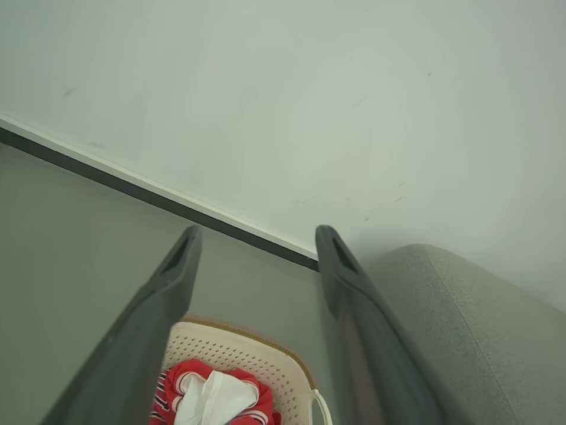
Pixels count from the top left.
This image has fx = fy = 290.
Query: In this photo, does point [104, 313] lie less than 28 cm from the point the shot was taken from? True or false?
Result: False
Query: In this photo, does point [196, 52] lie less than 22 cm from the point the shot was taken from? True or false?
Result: False
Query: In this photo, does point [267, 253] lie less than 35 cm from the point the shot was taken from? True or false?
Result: False
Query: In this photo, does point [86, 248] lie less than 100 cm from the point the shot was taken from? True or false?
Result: True
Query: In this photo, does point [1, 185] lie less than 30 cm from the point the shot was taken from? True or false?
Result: False
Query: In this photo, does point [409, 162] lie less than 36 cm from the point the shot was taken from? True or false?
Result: False
